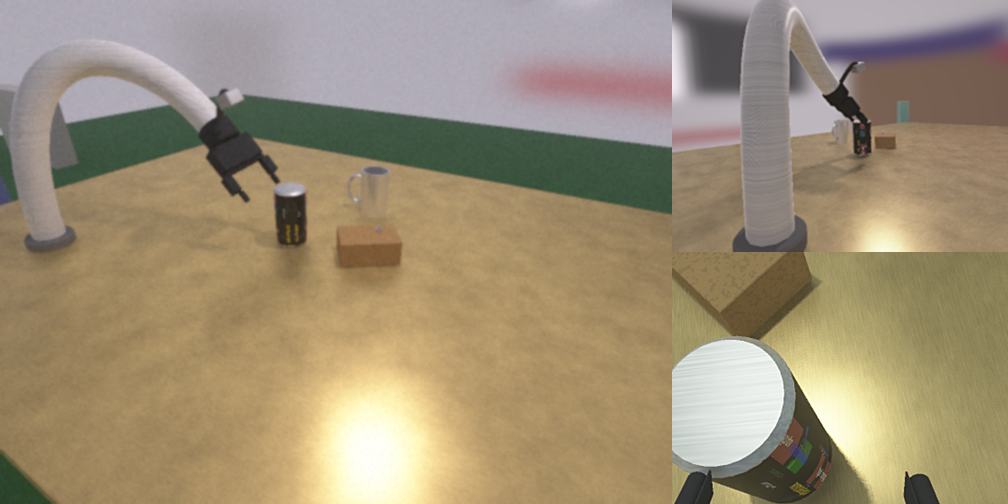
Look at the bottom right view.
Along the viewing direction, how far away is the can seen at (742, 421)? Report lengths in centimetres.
16.9 centimetres
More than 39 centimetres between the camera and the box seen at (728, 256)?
No
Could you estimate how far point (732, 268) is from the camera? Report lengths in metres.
0.292 metres
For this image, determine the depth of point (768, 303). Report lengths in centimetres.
31.5 centimetres
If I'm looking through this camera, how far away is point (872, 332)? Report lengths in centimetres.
31.4 centimetres
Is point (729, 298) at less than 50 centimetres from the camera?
Yes
